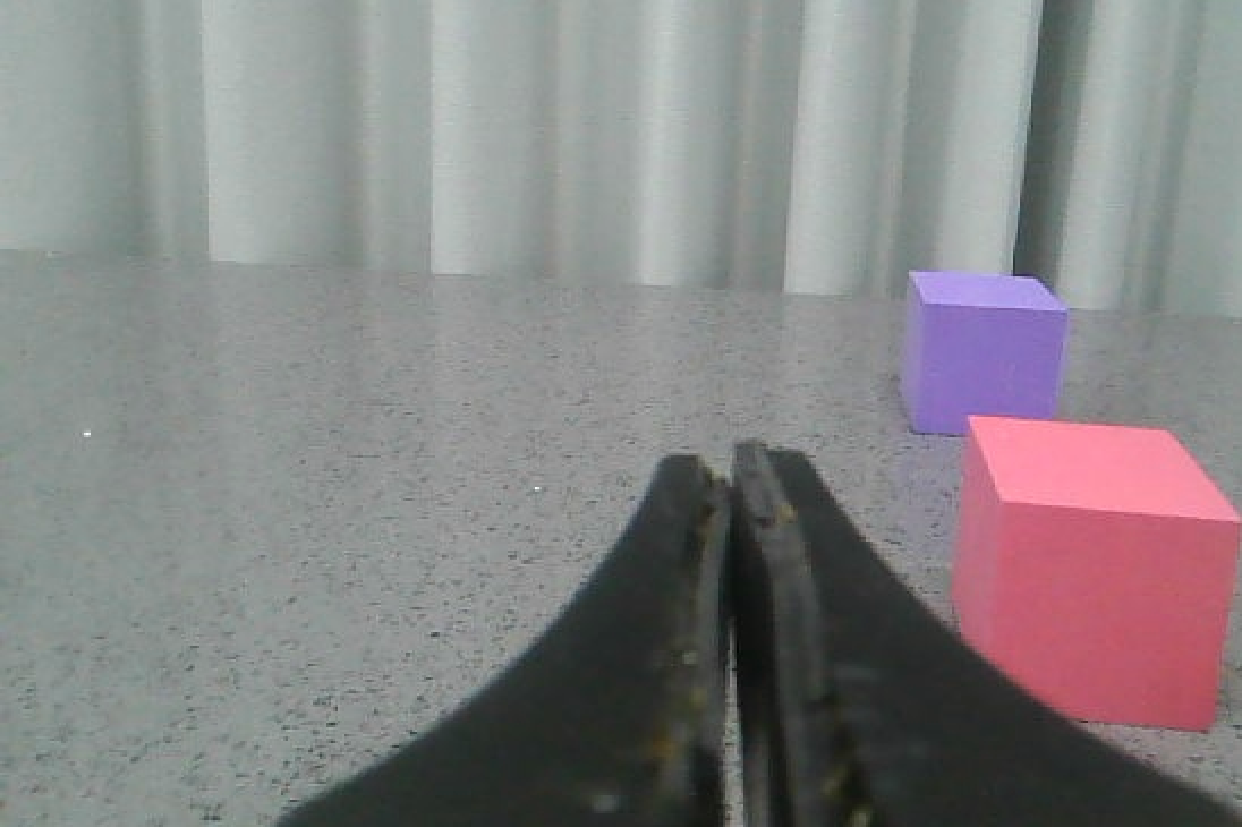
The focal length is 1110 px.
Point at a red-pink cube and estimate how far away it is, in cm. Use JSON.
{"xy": [1093, 565], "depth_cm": 28.7}
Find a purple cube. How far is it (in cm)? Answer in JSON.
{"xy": [980, 354], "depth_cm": 48.0}
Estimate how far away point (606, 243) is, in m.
0.746
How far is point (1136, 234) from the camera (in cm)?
72.2
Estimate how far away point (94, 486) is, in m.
0.406
